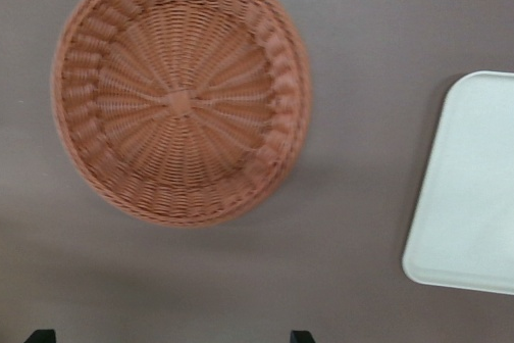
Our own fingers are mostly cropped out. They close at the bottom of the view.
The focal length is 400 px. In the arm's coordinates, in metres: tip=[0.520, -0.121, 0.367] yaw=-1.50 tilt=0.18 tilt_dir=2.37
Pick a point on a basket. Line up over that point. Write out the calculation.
Basket: pixel (184, 86)
Where the gripper would land: (231, 172)
Error right in the picture: about -0.058 m
Error up in the picture: about 0.105 m
Picture right, in the arm's axes = (cos(yaw), sin(yaw)) = (cos(-1.50), sin(-1.50)) = (0.071, -0.997)
Picture up, in the arm's axes = (-sin(yaw), cos(yaw)) = (0.997, 0.071)
Move = error right * picture right + error up * picture up = -0.058 * (0.071, -0.997) + 0.105 * (0.997, 0.071) = (0.101, 0.065) m
Target = tip + move = (0.520, -0.121) + (0.101, 0.065) = (0.621, -0.056) m
Length of the move = sqrt(0.101^2 + 0.065^2) = 0.120 m
Lined up already (within 0.02 m)? 0.120 >= 0.02, so no
